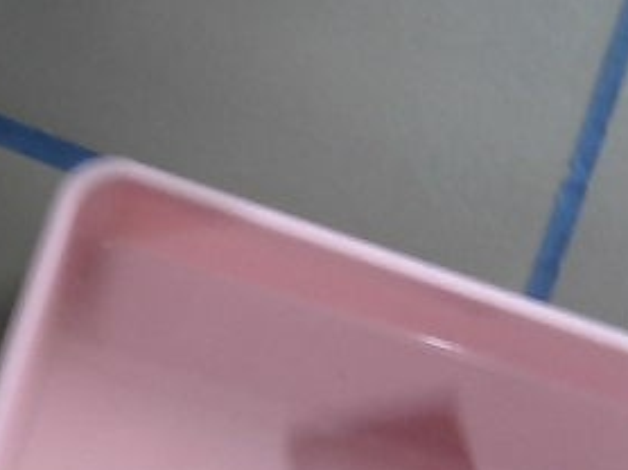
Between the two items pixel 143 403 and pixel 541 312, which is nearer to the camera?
pixel 541 312

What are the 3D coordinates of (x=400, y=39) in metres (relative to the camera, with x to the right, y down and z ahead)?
(0.030, -0.069, 0.384)

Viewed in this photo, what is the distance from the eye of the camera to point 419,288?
28.3 cm

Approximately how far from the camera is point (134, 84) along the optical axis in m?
0.36

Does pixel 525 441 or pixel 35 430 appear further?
pixel 525 441

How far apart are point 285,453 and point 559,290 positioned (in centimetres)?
11.6

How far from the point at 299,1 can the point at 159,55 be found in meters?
0.05

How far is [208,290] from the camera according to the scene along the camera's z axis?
1.175 ft

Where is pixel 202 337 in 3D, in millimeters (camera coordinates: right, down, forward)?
(-38, 35, 356)

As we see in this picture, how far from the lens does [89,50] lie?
14.06 inches

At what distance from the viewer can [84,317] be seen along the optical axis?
1.142ft

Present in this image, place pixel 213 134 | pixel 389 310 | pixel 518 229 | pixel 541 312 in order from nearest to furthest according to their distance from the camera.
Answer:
pixel 541 312, pixel 389 310, pixel 213 134, pixel 518 229

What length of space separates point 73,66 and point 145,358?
10.1cm

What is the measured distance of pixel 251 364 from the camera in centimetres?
36.0

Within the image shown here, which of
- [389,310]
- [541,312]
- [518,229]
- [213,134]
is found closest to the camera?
[541,312]

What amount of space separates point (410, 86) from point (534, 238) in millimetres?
71

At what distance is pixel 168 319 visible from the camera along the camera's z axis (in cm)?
35.4

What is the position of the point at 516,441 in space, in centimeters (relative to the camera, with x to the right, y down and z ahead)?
(7.2, 7.4, 37.9)

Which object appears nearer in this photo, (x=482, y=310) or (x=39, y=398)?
(x=482, y=310)

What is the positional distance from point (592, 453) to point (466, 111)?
0.13 m

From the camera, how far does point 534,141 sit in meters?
0.39

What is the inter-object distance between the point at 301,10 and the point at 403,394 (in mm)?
139

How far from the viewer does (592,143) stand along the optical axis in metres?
0.40
